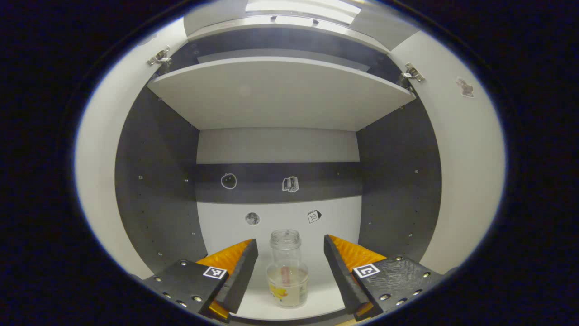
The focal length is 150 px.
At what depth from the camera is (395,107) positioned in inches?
9.88

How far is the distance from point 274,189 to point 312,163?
134mm

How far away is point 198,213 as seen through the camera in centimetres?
34.0

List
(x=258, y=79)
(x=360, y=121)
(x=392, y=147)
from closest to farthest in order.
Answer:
1. (x=258, y=79)
2. (x=392, y=147)
3. (x=360, y=121)

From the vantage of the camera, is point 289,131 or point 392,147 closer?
point 392,147

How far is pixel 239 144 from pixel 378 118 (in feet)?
1.306

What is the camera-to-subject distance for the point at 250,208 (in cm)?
36.5

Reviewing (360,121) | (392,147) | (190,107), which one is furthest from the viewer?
(360,121)

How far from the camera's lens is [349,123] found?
381 mm

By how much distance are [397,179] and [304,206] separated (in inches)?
10.27

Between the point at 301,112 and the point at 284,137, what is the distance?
0.112 metres

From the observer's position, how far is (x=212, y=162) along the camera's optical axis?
1.198 ft

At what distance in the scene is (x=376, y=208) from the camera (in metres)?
0.342

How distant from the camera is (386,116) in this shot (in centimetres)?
29.4

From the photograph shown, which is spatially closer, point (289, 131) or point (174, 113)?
point (174, 113)

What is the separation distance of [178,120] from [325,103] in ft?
1.106

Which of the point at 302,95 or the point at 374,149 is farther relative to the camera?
the point at 374,149

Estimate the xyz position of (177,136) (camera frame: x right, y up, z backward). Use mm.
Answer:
(-254, 74, -254)

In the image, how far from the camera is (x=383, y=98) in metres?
0.225

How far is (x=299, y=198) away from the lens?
389mm

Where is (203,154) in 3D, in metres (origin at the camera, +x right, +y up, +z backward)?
(-0.244, 0.037, -0.364)

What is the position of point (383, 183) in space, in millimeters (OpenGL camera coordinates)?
(252, -53, -322)

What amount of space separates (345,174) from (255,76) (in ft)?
1.244
